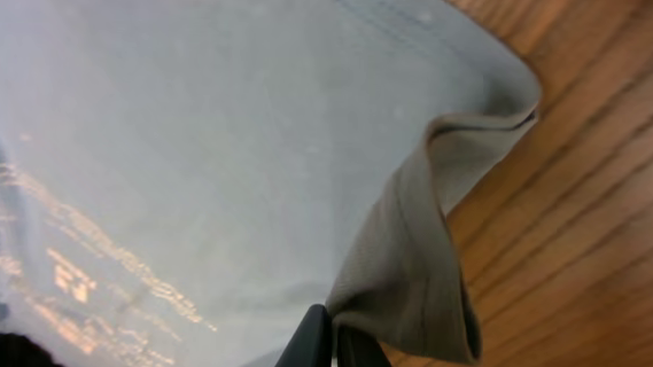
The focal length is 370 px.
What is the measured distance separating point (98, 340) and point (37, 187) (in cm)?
22.6

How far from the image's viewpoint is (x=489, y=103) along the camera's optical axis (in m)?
0.111

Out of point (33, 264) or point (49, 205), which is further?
point (33, 264)

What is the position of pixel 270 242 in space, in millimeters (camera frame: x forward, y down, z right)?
(190, 30, -28)

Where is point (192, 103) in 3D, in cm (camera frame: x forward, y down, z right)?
(16.3, -3.5, -5.8)

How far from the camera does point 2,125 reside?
24.7 centimetres

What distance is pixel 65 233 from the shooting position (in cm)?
29.6

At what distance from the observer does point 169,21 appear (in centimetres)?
14.6

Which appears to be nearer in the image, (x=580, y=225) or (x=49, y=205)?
(x=580, y=225)

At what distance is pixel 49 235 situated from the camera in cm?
31.3

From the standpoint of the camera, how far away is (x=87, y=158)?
0.224m

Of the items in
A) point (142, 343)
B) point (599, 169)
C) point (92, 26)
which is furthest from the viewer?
point (142, 343)

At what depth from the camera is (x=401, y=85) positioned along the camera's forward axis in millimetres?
120

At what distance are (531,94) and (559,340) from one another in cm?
10.2

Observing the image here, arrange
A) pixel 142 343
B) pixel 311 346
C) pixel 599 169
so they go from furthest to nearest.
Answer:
pixel 142 343, pixel 599 169, pixel 311 346

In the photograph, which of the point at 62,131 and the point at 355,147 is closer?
the point at 355,147

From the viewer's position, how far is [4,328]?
22.54 inches

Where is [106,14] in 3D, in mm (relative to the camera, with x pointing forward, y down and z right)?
(158, -71, -93)

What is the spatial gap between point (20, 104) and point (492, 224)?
0.879 ft

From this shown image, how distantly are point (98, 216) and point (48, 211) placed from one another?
0.066m

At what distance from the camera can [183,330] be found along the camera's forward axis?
299 millimetres

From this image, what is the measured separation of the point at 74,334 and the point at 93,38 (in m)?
0.420

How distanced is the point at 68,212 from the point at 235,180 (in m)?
0.179
